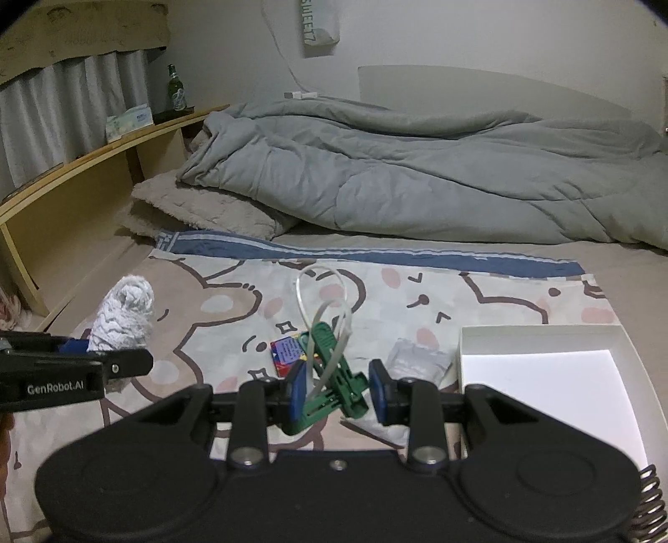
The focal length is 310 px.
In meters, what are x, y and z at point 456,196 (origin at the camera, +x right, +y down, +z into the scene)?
(0.264, -0.212, 0.655)

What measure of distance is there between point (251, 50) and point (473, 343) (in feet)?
4.331

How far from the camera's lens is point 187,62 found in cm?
100.0

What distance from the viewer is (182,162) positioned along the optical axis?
95.4cm

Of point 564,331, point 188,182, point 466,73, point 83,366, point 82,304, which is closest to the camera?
point 83,366

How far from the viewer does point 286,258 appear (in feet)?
2.043

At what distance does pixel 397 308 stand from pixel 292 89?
105.1 cm

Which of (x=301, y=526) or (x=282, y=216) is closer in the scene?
(x=301, y=526)

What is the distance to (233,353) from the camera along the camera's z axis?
44.9 centimetres

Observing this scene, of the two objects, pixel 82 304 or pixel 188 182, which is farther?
pixel 188 182

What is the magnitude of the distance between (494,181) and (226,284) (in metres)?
0.639

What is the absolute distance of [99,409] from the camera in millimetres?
336

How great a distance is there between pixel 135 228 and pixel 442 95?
1123mm

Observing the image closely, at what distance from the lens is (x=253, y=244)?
66.7 centimetres

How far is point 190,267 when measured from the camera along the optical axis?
2.040 feet

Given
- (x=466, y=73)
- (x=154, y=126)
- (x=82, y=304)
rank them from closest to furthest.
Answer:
(x=82, y=304)
(x=154, y=126)
(x=466, y=73)

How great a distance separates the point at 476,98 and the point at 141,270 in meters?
1.207

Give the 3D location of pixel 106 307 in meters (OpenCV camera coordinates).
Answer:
(-0.165, 0.013, 0.173)

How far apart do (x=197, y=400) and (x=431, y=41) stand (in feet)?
4.151

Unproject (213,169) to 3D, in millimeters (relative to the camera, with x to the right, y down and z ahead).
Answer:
(-299, -281, 652)

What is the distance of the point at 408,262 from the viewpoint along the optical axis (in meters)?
0.563

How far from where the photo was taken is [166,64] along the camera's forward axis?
1006mm
